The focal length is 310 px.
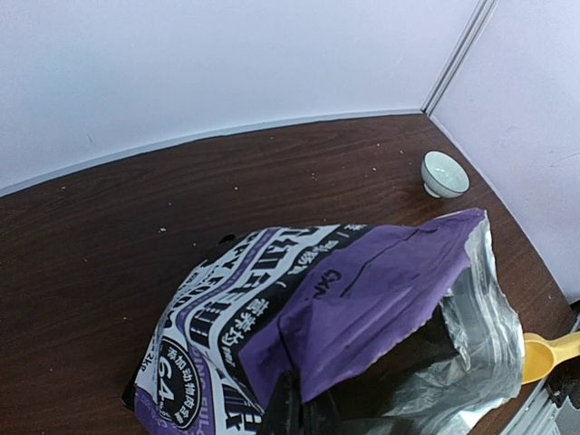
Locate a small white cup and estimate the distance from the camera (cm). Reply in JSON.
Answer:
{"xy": [445, 173], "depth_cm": 59.2}

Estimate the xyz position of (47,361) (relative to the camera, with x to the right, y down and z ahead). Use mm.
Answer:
(-321, 173, 274)

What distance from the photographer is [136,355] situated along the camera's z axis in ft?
1.04

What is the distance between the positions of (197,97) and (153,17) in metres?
0.17

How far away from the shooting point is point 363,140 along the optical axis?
2.111ft

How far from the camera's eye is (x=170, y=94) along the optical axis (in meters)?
0.46

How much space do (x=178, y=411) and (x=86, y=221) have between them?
0.37 meters

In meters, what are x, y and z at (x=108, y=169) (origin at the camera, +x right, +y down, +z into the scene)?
(-0.331, -0.100, 0.456)

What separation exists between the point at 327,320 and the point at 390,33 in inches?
26.36

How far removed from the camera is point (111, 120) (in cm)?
44.1

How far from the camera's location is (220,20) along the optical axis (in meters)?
0.39

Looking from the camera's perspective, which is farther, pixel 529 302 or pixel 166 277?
pixel 529 302

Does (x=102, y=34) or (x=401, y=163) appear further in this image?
(x=401, y=163)

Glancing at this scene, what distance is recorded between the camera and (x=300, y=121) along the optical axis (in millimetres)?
630

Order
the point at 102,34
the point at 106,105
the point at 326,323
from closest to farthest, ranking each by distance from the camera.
the point at 326,323 < the point at 102,34 < the point at 106,105

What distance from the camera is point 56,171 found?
1.409 ft

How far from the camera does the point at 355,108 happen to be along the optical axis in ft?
2.32

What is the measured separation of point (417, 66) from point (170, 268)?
727 millimetres
